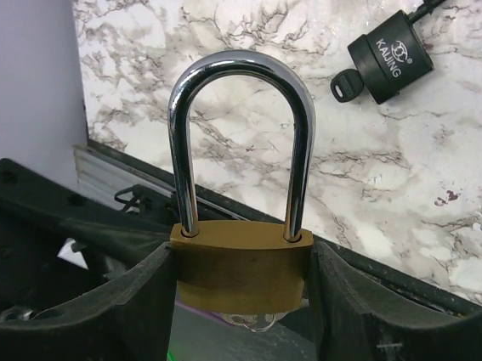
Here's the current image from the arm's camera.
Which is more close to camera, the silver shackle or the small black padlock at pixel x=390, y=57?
The silver shackle.
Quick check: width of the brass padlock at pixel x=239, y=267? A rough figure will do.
4 cm.
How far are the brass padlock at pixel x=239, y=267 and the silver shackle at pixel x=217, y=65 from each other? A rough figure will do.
7 cm.
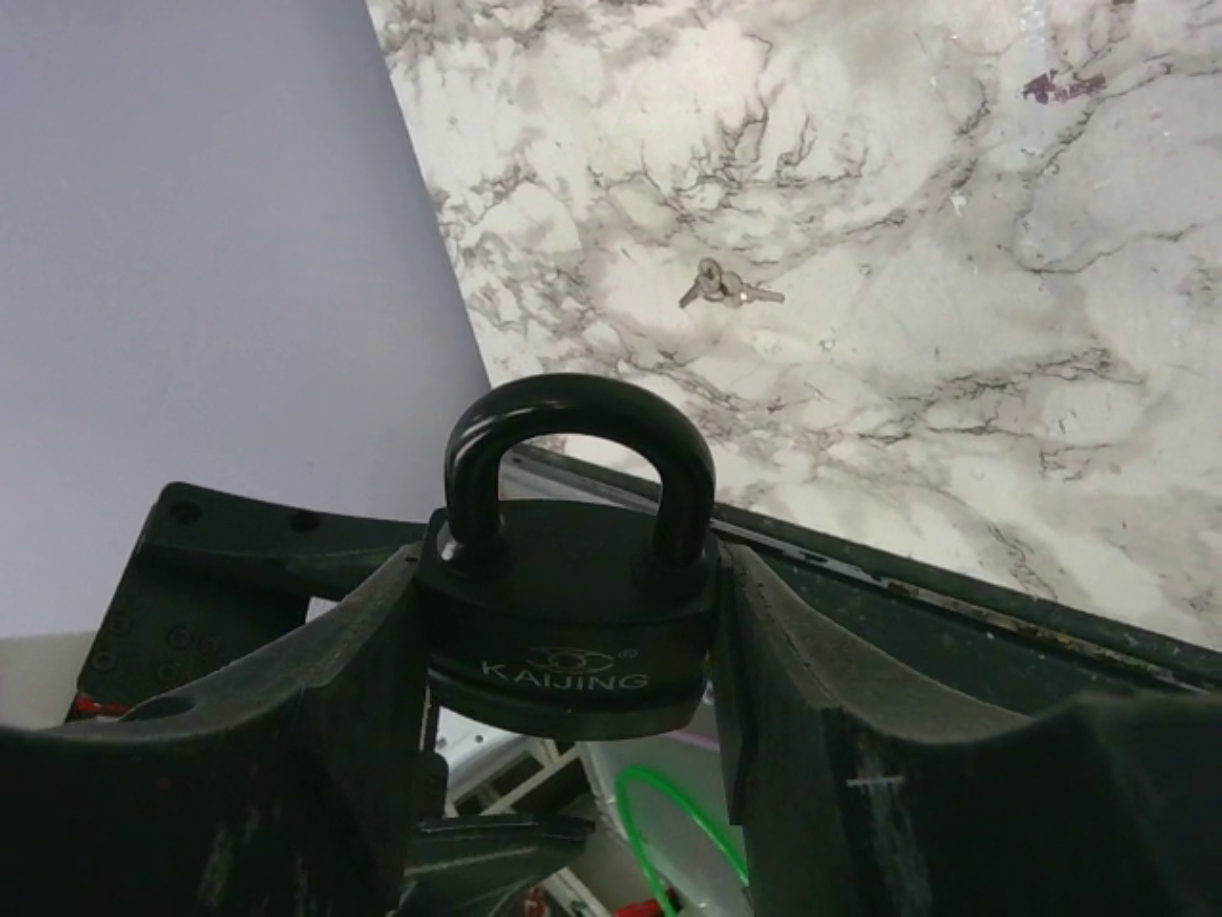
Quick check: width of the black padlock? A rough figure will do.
5 cm.
